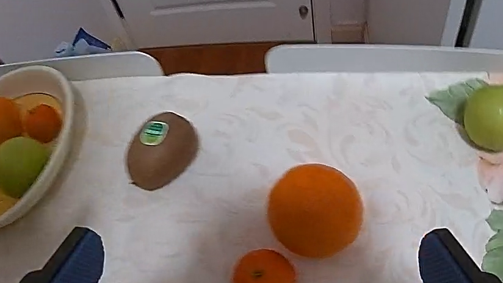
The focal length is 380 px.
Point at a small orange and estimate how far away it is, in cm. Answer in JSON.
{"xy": [262, 279], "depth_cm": 20.5}
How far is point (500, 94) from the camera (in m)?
0.228
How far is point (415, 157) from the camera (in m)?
0.264
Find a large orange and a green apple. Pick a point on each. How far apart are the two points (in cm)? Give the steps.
Large orange: at (313, 204), depth ≈ 20.9 cm
Green apple: at (496, 113), depth ≈ 22.7 cm
Offset in the image plane ≈ 14.8 cm
Depth offset = 22.7 - 20.9 = 1.8 cm
Distance = sqrt(offset in the image plane^2 + depth offset^2) = sqrt(14.8^2 + 1.8^2) = 14.9 cm
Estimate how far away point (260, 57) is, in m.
1.396
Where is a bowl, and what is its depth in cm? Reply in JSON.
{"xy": [18, 83], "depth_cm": 36.0}
